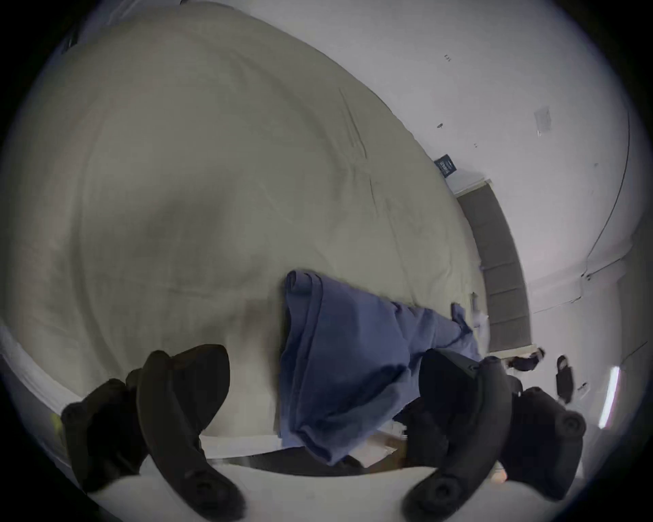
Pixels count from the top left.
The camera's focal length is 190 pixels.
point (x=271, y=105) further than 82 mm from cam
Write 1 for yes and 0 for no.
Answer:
1
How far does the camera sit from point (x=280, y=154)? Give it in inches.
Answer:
In camera coordinates, point (x=280, y=154) has a depth of 7 in.
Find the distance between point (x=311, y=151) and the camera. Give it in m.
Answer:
Point (x=311, y=151) is at a depth of 0.20 m.
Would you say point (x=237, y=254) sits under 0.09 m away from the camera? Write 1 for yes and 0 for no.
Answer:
0
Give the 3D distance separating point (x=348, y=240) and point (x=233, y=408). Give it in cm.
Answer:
The real-world distance between point (x=348, y=240) and point (x=233, y=408) is approximately 18 cm.
